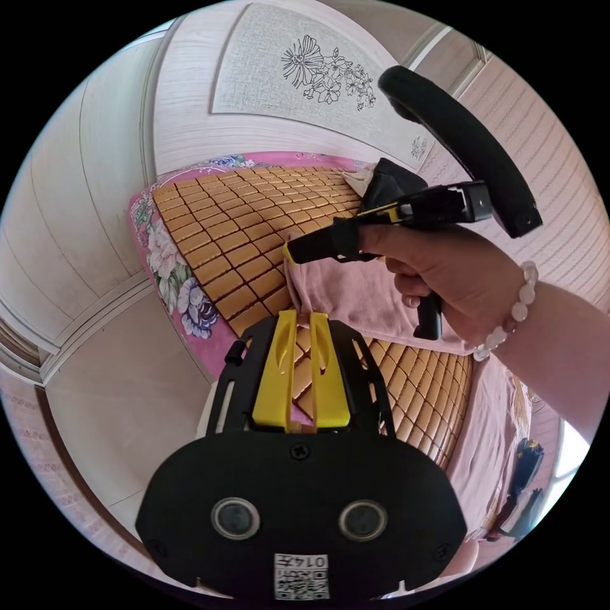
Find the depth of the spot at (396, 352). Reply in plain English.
In this image, the depth of the spot at (396, 352) is roughly 282mm.
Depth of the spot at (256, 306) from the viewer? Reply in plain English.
In camera coordinates, the spot at (256, 306) has a depth of 230mm.
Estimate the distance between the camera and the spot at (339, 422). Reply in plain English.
Along the camera's viewing axis, the spot at (339, 422) is 61mm out.
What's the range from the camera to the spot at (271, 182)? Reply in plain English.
The spot at (271, 182) has a depth from the camera of 380mm.
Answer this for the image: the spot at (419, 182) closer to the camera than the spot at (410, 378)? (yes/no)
no
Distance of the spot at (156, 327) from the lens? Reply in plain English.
The spot at (156, 327) has a depth from the camera of 722mm.
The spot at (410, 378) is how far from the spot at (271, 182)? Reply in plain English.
The vector from the spot at (271, 182) to the spot at (410, 378) has a length of 529mm.
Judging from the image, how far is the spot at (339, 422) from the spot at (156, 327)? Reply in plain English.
The real-world distance between the spot at (339, 422) and the spot at (156, 327) is approximately 1023mm.
